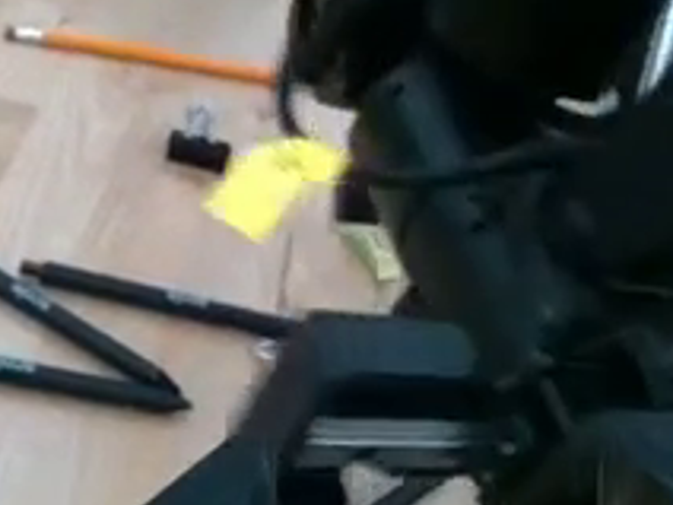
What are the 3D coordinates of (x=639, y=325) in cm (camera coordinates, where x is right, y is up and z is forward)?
(6.8, -1.7, 23.2)

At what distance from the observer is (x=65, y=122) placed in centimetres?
53.9

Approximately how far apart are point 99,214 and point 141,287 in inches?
2.26

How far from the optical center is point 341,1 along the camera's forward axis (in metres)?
0.319

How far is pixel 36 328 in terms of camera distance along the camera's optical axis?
42.8 cm

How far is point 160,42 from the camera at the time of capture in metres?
0.627

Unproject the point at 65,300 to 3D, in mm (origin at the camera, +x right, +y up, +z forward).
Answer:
(-117, -21, 444)

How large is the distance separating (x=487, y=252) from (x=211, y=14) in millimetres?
465

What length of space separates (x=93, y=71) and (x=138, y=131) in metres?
0.055

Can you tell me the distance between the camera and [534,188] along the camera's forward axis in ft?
0.832

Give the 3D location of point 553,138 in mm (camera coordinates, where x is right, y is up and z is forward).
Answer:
(54, 28, 255)

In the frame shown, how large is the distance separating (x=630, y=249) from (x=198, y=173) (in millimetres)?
347

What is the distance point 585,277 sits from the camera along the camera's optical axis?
0.778ft

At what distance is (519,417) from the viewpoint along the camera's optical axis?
8.72 inches

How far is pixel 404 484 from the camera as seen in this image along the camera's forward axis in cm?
42.2

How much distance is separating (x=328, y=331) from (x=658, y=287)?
85mm

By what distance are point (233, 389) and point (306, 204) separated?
146mm

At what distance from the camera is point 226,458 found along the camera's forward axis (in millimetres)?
97
